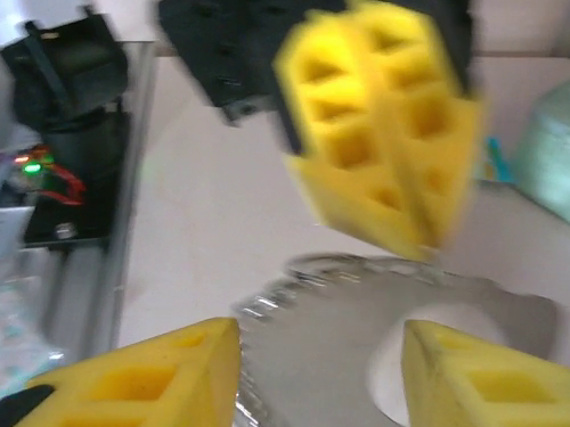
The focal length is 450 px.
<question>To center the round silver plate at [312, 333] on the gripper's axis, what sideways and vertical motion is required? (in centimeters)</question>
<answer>0.6 left; 17.0 down</answer>
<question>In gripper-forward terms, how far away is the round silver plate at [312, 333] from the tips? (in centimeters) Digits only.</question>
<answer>16.8</answer>
